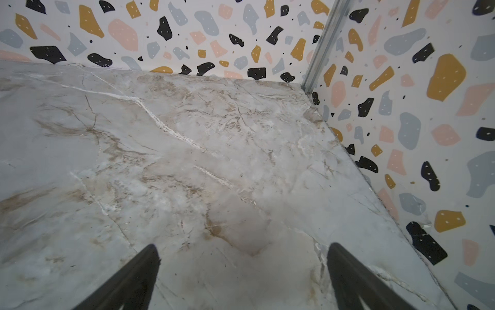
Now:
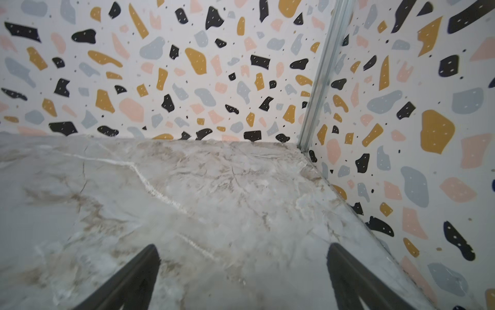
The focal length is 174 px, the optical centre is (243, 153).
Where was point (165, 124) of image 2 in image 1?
[163, 55]
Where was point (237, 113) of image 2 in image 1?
[242, 46]
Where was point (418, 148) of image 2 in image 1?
[423, 94]
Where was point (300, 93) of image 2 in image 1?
[313, 25]
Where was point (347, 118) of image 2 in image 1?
[359, 58]
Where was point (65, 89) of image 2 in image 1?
[39, 3]
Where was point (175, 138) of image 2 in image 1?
[175, 72]
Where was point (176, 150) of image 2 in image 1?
[179, 86]
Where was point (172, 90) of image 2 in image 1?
[169, 11]
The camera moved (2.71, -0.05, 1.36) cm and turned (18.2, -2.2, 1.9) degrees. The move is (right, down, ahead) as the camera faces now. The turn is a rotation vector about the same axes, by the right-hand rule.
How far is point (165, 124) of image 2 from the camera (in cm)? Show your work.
In image 1: (163, 55)
Lens distortion: small, but non-square pixels can throw off triangulation
Estimated depth ≈ 48.2 cm
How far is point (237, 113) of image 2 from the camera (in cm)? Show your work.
In image 1: (242, 46)
Lens distortion: small, but non-square pixels can throw off triangulation
Estimated depth ≈ 49.9 cm
